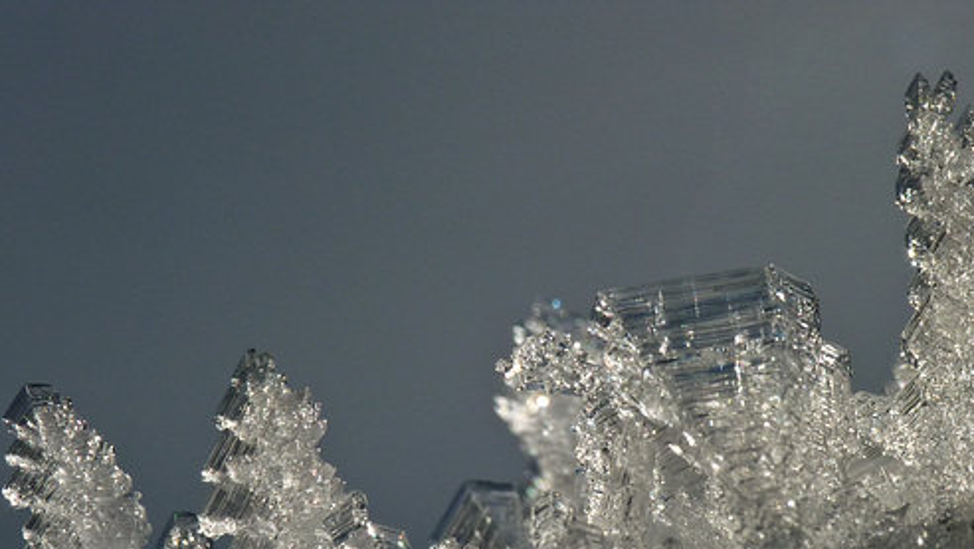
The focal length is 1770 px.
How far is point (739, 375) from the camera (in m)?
0.057
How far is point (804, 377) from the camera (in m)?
0.057
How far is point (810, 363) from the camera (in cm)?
5.8
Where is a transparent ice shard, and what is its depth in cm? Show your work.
Pixel: (949, 248)
Endpoints: (937, 423), (953, 78)
Size in the image = √((953 − 937)² + (423 − 78)²) = 345 px
Actual size ≈ 1.2 cm
Depth = focal length × actual size / size in the image = 1770 × 1.2 / 345 = 6.2 cm
